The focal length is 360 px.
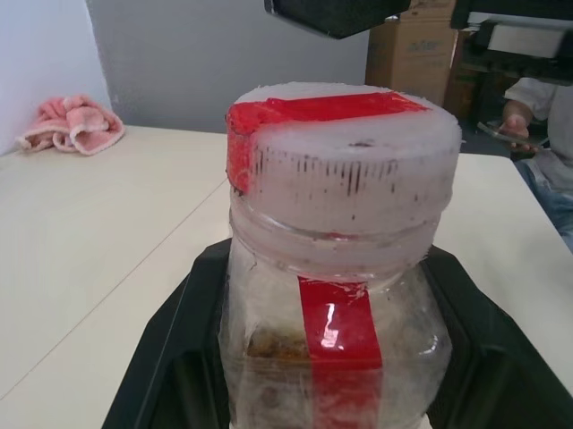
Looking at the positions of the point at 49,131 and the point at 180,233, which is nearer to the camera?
the point at 180,233

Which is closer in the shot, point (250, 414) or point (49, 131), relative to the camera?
point (250, 414)

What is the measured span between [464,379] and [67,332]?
0.285 meters

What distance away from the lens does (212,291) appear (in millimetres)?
66

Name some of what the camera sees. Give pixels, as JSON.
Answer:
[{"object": "person", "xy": [557, 116]}]

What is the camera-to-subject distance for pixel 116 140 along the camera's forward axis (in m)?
0.616

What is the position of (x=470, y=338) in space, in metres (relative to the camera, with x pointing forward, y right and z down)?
(0.058, 0.030, 0.020)

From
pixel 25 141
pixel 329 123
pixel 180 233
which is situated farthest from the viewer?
pixel 25 141

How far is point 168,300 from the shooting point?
68 mm

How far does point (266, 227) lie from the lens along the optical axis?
0.059 metres

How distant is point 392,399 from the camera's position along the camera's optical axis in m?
0.062

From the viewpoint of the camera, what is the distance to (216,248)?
77 millimetres

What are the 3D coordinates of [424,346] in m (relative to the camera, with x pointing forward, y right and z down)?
(0.060, 0.024, 0.022)

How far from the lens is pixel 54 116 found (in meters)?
0.589

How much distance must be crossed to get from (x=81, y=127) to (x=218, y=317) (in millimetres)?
616

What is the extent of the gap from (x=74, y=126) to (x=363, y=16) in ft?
1.970

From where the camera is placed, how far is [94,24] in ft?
2.238
